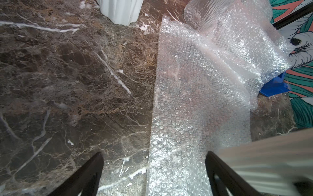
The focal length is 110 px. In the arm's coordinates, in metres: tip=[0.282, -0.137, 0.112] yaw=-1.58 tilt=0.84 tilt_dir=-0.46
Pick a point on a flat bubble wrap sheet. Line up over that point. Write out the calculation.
Flat bubble wrap sheet: pixel (194, 110)
Where the gripper would land: (127, 142)
Gap right in the picture ~ 0.150 m
Gap up in the picture ~ 0.058 m
Picture right, in the arm's axes = (cos(yaw), sin(yaw)) = (cos(-1.58), sin(-1.58)) = (-0.009, -1.000)
Picture up, in the arm's axes = (-sin(yaw), cos(yaw)) = (1.000, -0.009)
Move = gap right * picture right + gap up * picture up = 0.150 * (-0.009, -1.000) + 0.058 * (1.000, -0.009) = (0.057, -0.151) m
New position = tip + move = (0.282, -0.137) + (0.057, -0.151) = (0.339, -0.288) m
Length of the move = sqrt(0.057**2 + (-0.151)**2) = 0.161 m
Lined up already (within 0.02 m)? 0.161 >= 0.02, so no
